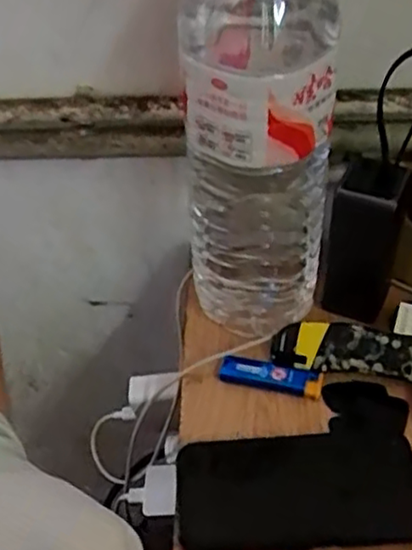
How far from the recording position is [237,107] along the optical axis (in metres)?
0.424

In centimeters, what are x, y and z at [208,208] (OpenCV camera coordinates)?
(0.2, -4.8, 50.2)

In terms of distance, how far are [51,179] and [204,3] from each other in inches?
11.41

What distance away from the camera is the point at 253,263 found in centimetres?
52.5

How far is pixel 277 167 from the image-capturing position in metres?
0.450

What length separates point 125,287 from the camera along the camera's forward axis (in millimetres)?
732

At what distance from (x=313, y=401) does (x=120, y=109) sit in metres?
0.282

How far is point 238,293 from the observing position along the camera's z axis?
547mm

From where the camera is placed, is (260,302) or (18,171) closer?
(260,302)

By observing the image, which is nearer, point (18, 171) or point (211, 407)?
point (211, 407)

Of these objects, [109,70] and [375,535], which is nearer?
[375,535]

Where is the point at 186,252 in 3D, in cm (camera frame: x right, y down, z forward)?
(-2.0, -2.2, 68.6)

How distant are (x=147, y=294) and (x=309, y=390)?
259 mm

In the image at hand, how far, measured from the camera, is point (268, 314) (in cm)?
56.3

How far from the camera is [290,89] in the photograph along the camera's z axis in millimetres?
414

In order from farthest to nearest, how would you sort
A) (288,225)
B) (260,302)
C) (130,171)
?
(130,171), (260,302), (288,225)

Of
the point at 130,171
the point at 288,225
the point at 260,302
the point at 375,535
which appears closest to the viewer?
the point at 375,535

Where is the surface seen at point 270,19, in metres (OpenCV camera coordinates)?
(0.038, -0.149, 0.405)

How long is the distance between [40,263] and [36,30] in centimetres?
25.5

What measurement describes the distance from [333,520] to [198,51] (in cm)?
31.8

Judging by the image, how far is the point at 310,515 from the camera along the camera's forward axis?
455 mm

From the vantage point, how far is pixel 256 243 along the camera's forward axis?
504mm

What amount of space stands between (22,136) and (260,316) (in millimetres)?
251
